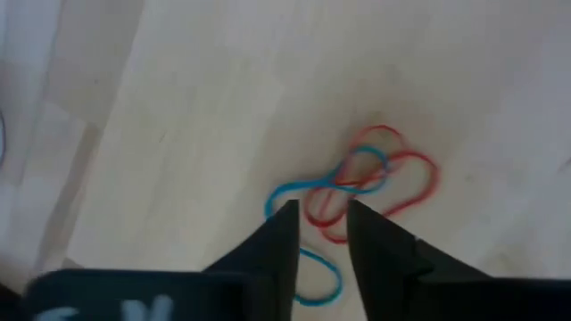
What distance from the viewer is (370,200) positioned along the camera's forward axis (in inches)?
6.39

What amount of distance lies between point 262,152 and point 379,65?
0.255 ft

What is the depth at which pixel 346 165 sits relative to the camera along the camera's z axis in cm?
16.0

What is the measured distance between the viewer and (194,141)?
0.172 meters

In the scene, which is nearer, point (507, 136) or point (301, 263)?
point (507, 136)

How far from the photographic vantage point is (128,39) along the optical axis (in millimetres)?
165

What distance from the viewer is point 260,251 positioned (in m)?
0.067

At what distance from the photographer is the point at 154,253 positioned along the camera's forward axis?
19.4cm

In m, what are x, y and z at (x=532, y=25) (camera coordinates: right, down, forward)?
(0.113, -0.064, 0.132)

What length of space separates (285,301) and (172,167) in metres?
0.132

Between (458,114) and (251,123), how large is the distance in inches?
4.28

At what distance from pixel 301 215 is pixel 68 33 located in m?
0.176

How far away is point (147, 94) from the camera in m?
0.170

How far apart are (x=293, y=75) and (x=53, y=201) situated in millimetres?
187

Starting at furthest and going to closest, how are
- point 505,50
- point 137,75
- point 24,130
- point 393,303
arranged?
point 24,130
point 137,75
point 505,50
point 393,303

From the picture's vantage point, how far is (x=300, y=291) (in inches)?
7.18

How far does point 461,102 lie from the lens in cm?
14.4

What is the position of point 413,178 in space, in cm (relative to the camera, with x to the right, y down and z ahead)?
(6.8, 0.8, 15.6)

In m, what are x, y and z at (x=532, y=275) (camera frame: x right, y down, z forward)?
(0.134, 0.061, 0.157)

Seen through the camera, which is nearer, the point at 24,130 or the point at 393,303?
the point at 393,303

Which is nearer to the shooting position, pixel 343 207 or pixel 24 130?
pixel 343 207

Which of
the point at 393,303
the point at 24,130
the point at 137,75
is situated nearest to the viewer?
the point at 393,303

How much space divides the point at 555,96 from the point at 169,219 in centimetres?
22.1
